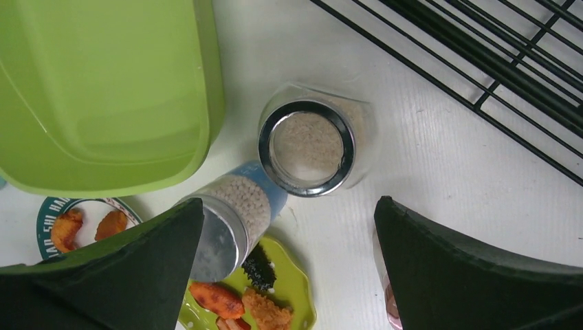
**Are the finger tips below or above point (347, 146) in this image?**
Below.

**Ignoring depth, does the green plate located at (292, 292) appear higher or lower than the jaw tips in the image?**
Lower.

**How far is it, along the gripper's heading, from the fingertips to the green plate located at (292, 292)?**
2.7 cm.

